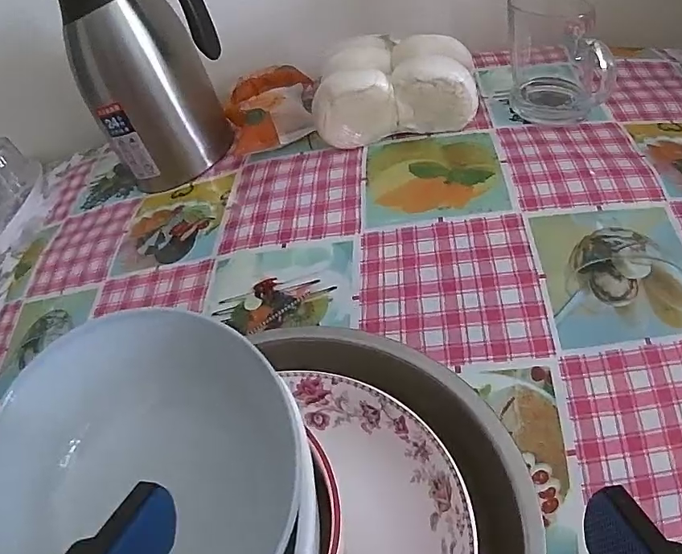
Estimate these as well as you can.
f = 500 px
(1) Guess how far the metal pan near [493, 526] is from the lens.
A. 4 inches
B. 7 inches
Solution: B
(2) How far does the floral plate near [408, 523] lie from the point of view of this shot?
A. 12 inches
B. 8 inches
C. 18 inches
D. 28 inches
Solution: B
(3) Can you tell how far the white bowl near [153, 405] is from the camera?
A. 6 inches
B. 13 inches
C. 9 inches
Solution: A
